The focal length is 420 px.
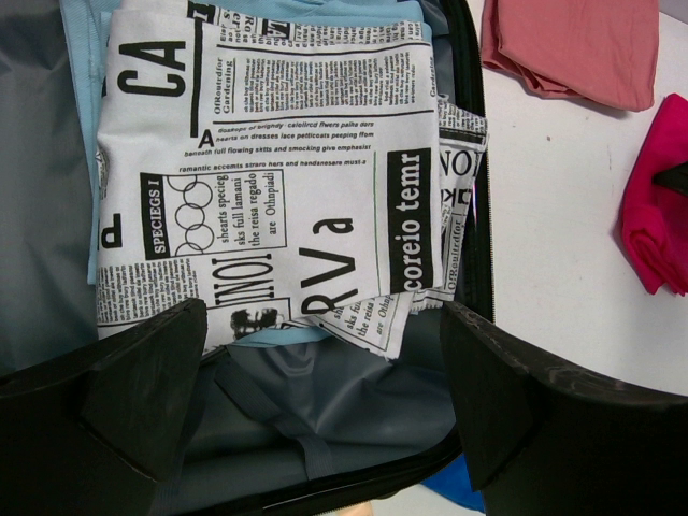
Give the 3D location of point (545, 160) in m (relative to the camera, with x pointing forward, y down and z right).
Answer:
(0.510, -0.123, 0.255)

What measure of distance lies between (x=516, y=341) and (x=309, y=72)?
0.260 meters

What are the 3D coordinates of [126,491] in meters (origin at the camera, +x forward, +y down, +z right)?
(0.096, 0.053, -0.048)

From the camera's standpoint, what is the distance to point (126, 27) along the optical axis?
0.256 metres

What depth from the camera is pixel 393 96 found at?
30.6cm

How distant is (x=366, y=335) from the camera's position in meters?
0.313

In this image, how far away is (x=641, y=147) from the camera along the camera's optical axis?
572 mm

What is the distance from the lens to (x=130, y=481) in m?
0.097

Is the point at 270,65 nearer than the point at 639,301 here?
Yes

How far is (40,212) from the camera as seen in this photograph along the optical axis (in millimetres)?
311

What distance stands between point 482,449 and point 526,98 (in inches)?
19.65

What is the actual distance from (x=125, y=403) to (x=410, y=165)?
259 millimetres

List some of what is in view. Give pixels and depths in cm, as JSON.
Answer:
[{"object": "folded newspaper-print cloth", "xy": [270, 173], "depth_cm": 29.8}, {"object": "salmon cloth", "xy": [570, 48], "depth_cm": 49.1}]

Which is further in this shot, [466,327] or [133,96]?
[133,96]

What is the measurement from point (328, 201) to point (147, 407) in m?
0.222

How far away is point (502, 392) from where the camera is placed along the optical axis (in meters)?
0.091

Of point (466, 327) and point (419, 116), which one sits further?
point (419, 116)

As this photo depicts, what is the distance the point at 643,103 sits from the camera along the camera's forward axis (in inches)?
20.93
